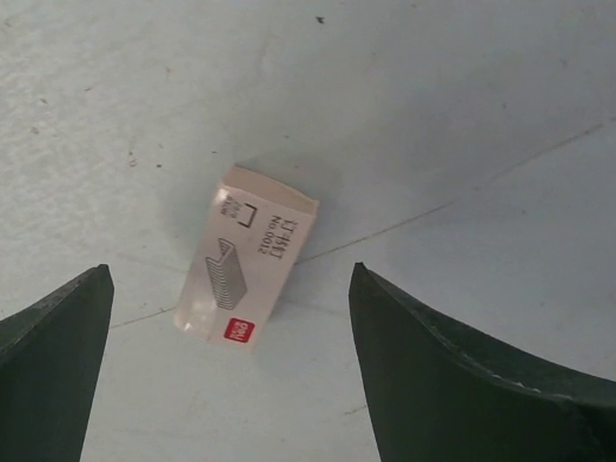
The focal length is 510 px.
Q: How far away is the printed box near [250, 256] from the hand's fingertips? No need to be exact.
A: I'd put it at 1 centimeter.
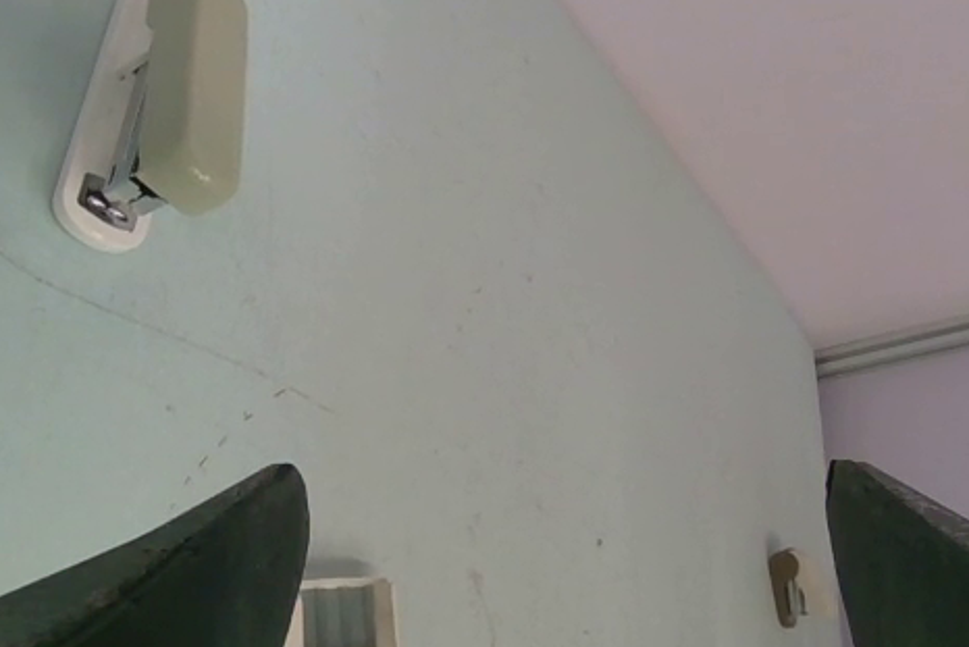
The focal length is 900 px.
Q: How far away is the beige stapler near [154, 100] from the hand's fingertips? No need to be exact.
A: I'd put it at 20 centimeters.
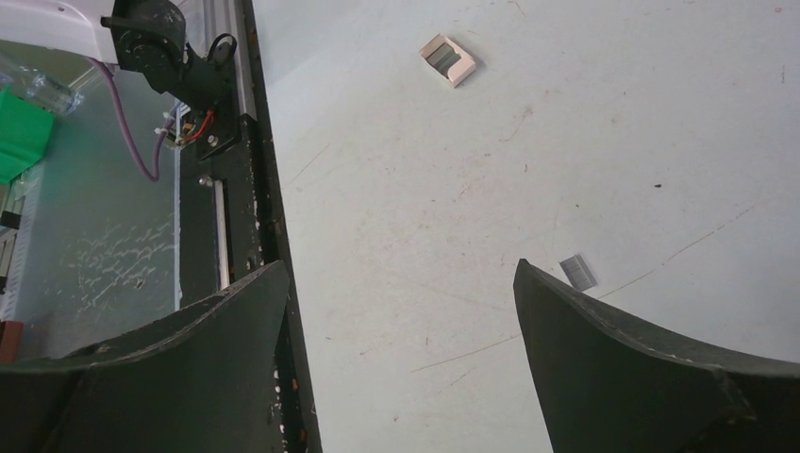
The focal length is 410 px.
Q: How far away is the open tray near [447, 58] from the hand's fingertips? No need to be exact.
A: I'd put it at 33 centimeters.
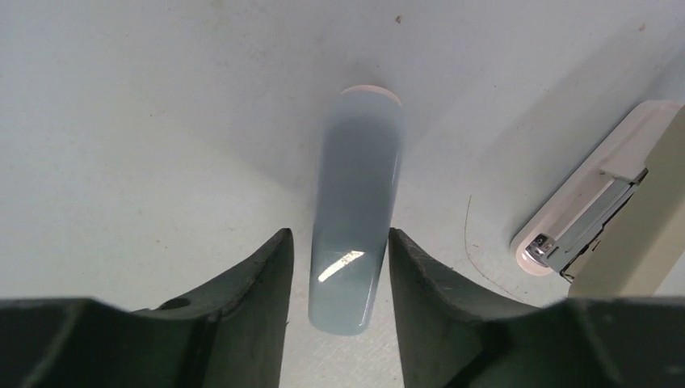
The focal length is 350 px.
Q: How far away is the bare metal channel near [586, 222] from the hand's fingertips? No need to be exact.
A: I'd put it at 12 centimeters.
